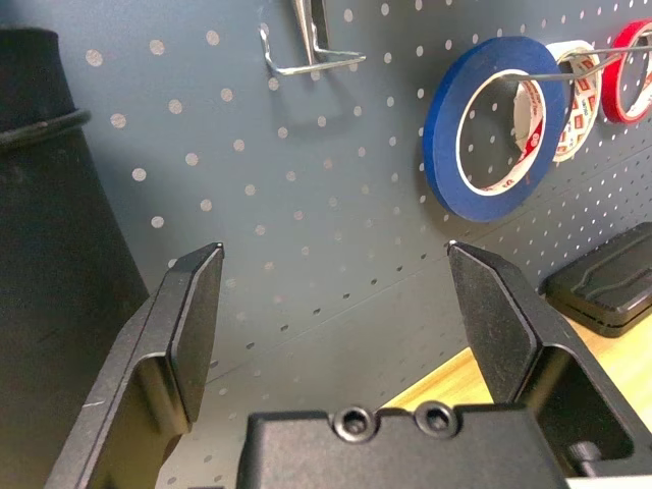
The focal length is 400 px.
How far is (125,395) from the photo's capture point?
0.231 feet

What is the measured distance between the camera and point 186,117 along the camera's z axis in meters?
0.190

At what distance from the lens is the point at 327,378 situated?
0.307 meters

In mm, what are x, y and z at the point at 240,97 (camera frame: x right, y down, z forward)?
(-43, -75, 200)

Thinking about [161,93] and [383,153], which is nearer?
[161,93]

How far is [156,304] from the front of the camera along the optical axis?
9.0 cm

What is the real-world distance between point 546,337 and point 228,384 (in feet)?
0.710

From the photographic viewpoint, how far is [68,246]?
100 mm

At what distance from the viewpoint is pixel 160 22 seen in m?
0.170

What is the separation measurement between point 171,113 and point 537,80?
25.8cm

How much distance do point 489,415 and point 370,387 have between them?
0.293 metres

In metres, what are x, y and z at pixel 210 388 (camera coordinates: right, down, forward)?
(-0.072, 0.089, 0.250)

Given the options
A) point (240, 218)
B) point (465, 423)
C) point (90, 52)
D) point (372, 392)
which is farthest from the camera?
point (372, 392)

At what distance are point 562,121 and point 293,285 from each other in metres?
0.262

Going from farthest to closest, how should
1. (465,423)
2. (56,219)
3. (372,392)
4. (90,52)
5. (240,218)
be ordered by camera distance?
(372,392) > (240,218) > (90,52) > (56,219) > (465,423)

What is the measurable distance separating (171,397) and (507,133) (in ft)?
1.055

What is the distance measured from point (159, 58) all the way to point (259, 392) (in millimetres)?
209

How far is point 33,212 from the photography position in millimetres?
90

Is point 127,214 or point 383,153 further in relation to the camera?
point 383,153

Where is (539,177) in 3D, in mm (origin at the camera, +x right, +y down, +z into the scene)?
(185, -60, 346)

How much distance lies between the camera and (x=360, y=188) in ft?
0.860

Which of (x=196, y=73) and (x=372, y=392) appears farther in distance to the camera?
(x=372, y=392)

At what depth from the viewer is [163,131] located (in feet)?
0.611
